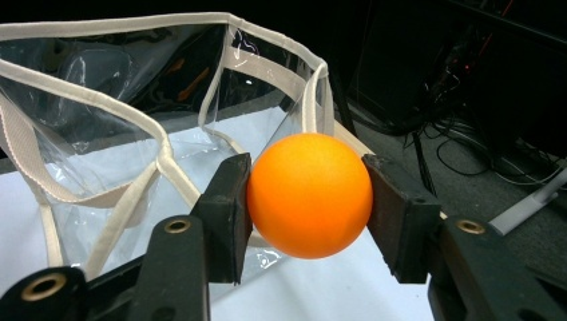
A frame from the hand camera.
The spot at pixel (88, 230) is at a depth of thirteen inches.
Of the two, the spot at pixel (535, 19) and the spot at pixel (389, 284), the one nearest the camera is the spot at pixel (389, 284).
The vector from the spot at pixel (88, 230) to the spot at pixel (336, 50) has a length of fifty-two inches.
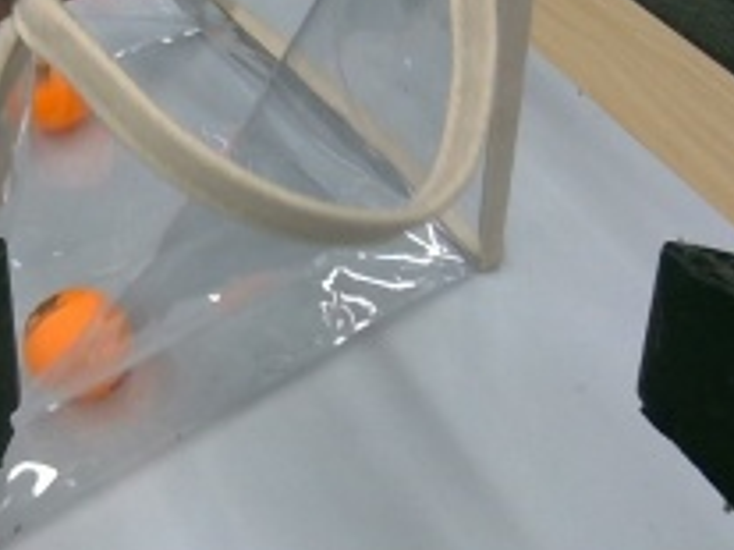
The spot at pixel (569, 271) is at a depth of thirteen inches.
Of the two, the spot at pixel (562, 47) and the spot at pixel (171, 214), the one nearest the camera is the spot at pixel (171, 214).
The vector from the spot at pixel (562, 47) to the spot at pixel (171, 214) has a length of ten inches.
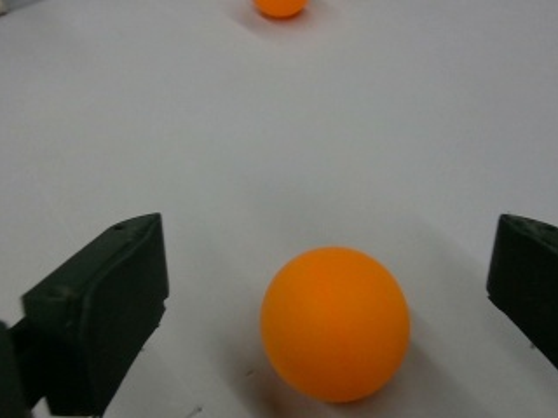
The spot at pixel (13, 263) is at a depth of five inches.
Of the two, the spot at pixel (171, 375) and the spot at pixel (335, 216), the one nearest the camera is the spot at pixel (171, 375).
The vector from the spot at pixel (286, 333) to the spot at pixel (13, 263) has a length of four inches.
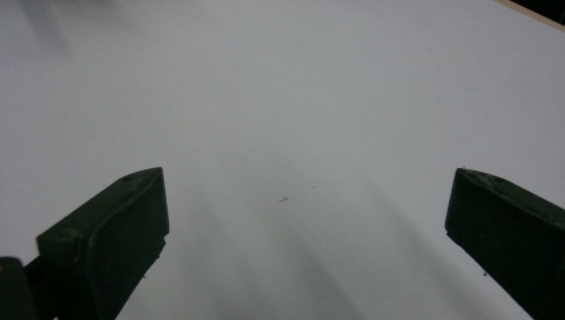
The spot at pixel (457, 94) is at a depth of nine inches.
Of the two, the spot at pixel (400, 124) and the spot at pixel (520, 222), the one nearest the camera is the spot at pixel (520, 222).
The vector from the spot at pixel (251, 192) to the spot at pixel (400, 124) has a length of four inches.
